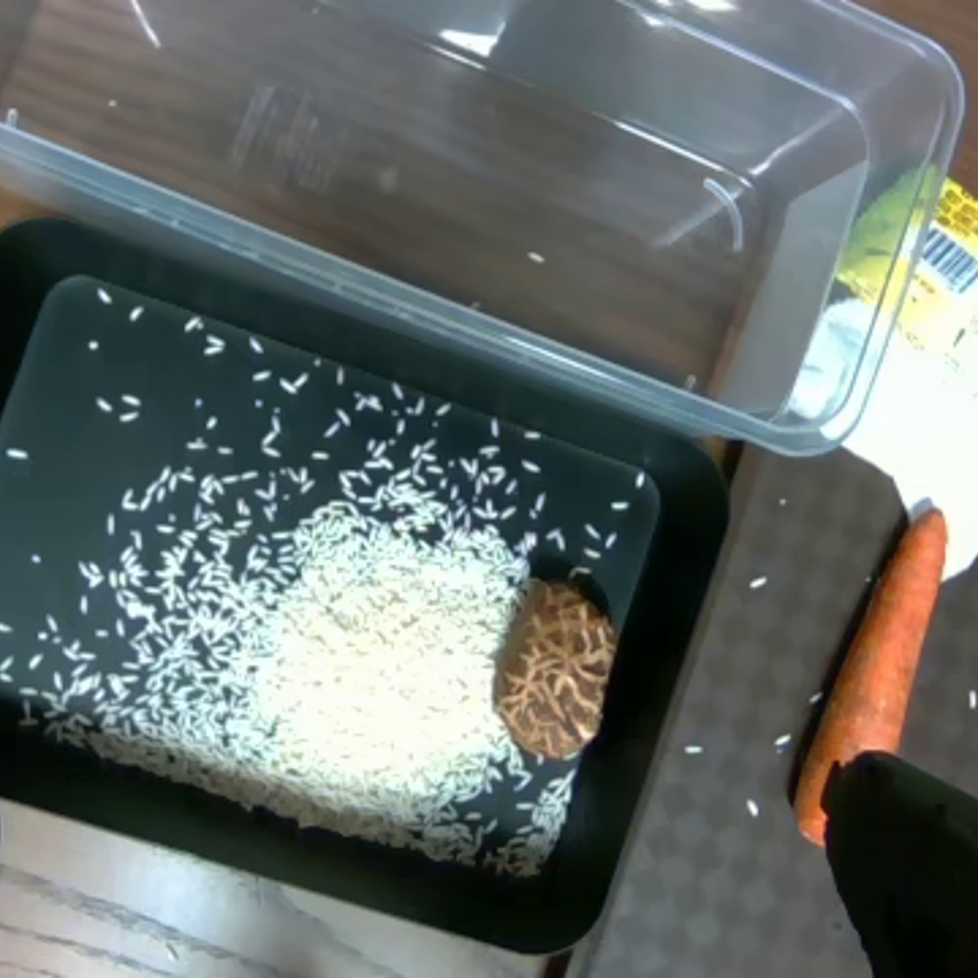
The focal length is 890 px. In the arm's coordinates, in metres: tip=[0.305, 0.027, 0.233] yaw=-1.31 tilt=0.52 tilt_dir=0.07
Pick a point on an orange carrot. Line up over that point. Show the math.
Orange carrot: pixel (876, 680)
Where the gripper would land: (345, 611)
Gap right in the image ≈ 0.199 m
Gap up in the image ≈ -0.024 m
Image right, in the arm's axes = (cos(yaw), sin(yaw)) = (cos(-1.31), sin(-1.31)) = (0.258, -0.966)
Image up, in the arm's axes = (-sin(yaw), cos(yaw)) = (0.966, 0.258)
Move = gap right × image right + gap up × image up = 0.199 × (0.258, -0.966) + (-0.024) × (0.966, 0.258) = (0.028, -0.198) m
New position = tip + move = (0.305, 0.027) + (0.028, -0.198) = (0.333, -0.171) m
Distance to move = √(0.028² + (-0.198)²) = 0.200 m
Lined up before moving (within 0.02 m)? 0.200 ≥ 0.02, so no
